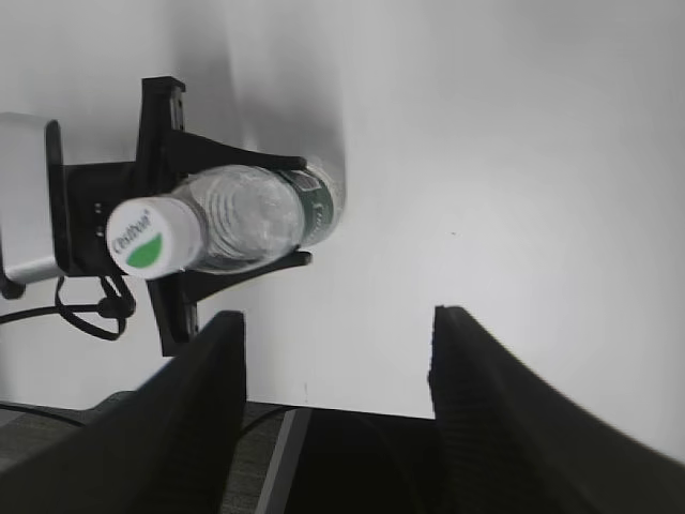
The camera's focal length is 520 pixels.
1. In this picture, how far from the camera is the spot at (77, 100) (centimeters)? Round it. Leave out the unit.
41
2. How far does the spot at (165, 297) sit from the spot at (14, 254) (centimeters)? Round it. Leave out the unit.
8
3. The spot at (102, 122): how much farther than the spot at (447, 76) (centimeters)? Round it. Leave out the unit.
9
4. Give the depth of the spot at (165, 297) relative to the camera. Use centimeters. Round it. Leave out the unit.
29
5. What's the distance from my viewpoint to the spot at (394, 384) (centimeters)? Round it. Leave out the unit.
39
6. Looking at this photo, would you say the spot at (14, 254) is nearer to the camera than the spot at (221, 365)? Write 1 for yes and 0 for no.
0
